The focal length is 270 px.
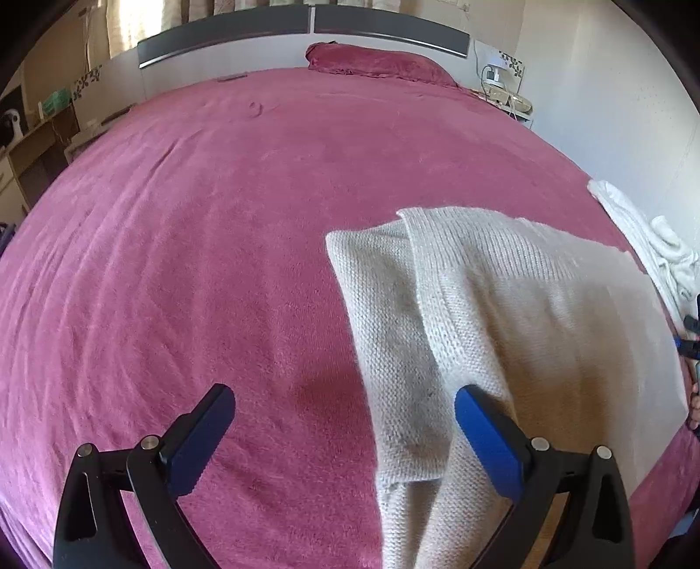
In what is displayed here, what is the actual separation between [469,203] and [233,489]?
33.6 cm

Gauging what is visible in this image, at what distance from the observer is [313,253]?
0.20 m

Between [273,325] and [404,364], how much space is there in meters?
0.08

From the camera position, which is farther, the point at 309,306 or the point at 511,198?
the point at 511,198

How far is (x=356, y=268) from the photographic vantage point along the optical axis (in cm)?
16.8

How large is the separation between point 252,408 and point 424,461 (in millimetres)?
91

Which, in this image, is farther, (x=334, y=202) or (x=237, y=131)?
(x=237, y=131)

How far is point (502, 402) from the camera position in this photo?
9.9 centimetres

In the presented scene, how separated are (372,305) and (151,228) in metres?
0.23

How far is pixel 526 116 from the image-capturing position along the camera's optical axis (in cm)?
116.9

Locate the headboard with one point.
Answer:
(306, 26)

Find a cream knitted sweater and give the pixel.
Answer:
[503,306]

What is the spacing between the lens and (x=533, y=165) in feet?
1.33

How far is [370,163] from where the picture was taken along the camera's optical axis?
0.29 metres

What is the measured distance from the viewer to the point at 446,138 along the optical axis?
0.39 meters

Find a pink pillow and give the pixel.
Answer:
(376,63)

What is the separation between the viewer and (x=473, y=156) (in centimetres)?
36.0

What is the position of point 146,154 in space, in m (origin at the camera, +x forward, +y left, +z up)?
(0.324, 0.345, 0.267)

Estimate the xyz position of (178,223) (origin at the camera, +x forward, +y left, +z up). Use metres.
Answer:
(0.212, 0.155, 0.079)

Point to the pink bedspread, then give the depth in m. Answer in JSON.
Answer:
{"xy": [197, 240], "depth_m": 0.199}

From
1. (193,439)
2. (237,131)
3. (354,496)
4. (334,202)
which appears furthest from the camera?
(237,131)
